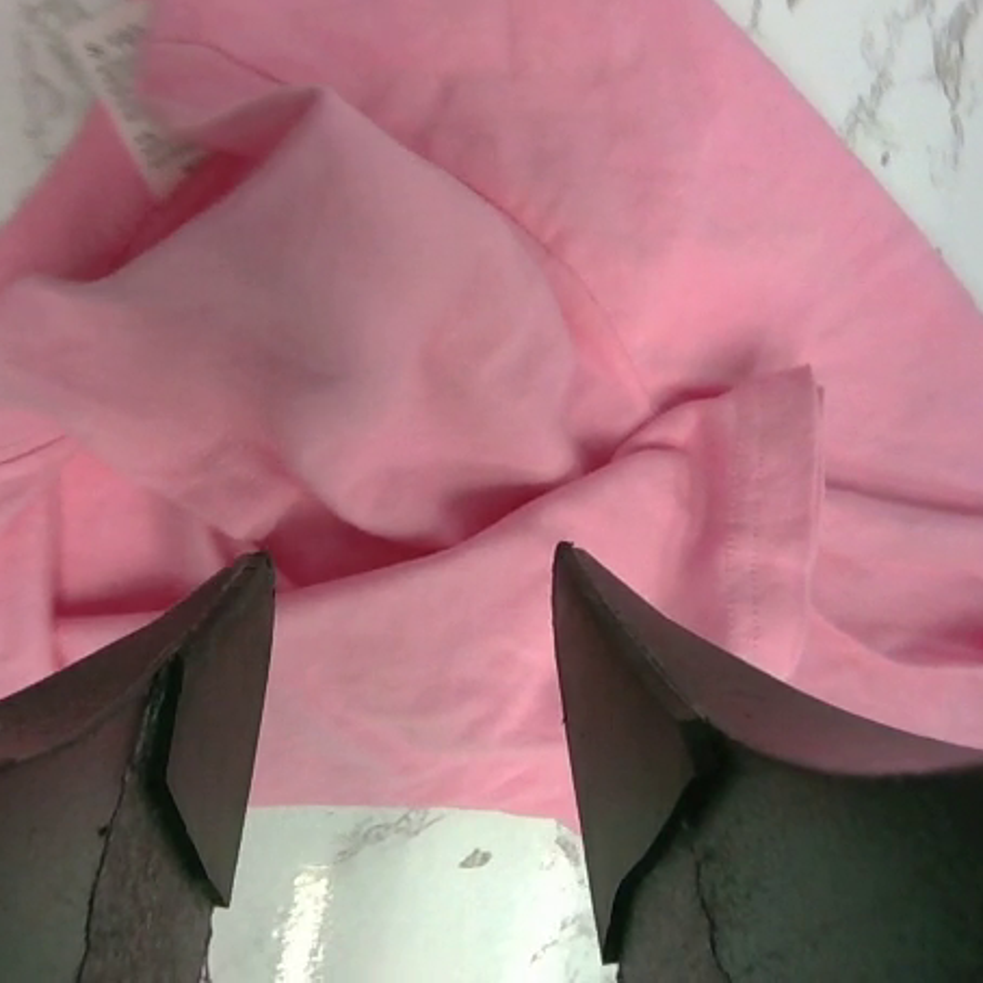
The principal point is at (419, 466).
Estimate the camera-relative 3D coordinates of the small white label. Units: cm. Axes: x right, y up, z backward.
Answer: (-7.2, 9.8, -19.5)
